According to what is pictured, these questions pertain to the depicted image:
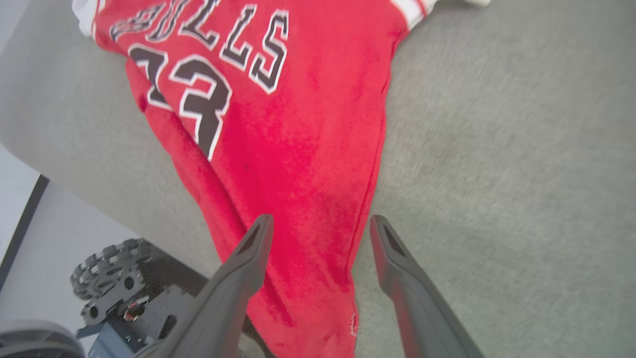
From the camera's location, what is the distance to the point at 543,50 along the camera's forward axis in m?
0.144

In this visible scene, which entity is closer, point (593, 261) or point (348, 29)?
point (593, 261)

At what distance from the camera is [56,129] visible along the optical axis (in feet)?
0.879

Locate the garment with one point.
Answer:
(278, 148)

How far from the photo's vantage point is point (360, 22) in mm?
178

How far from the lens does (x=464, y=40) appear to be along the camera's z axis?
0.156 m

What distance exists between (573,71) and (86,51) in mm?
439

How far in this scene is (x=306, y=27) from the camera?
18.9 centimetres

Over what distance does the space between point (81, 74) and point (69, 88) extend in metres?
0.024

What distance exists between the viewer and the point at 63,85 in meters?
0.273

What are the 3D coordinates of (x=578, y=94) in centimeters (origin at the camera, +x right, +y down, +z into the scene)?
(15.0, -4.9, 13.6)

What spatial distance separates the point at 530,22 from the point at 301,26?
0.154 metres

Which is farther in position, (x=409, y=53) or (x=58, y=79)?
(x=58, y=79)

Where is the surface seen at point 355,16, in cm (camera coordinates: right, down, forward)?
(2.8, -11.9, 17.9)

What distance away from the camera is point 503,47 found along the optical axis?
15.0 cm

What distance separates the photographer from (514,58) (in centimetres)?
14.7

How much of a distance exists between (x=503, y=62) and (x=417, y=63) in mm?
50

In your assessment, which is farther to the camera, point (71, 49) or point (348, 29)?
point (71, 49)
